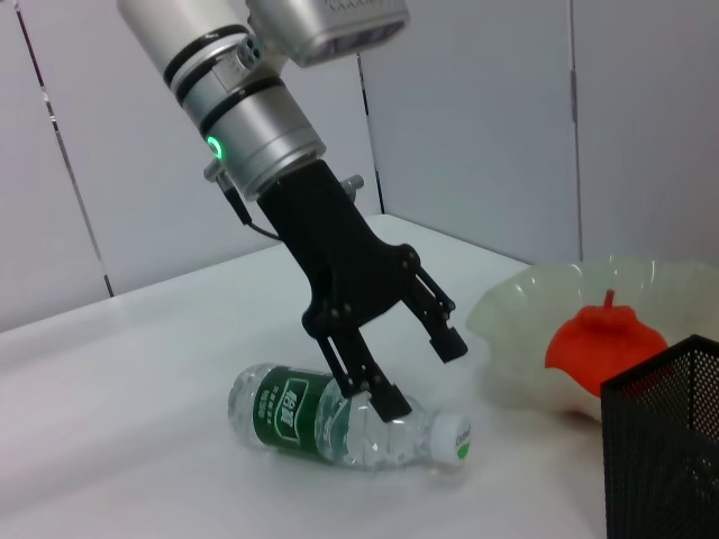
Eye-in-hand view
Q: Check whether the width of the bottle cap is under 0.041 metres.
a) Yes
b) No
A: a
